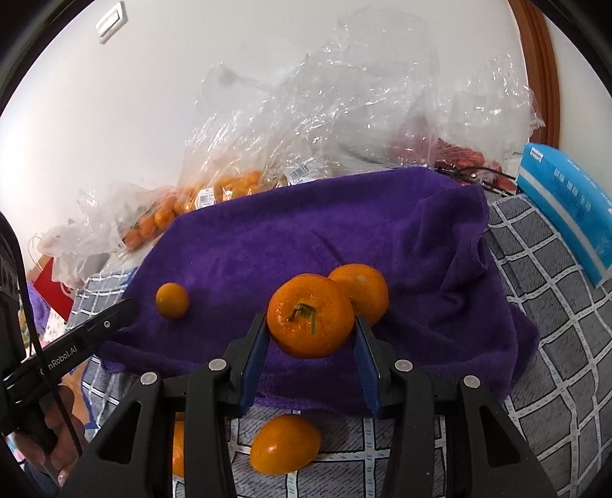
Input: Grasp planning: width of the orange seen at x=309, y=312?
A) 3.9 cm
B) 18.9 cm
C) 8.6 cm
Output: A
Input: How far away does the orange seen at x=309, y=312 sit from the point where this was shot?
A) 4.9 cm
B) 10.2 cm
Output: B
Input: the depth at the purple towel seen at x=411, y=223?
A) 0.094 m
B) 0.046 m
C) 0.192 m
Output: C
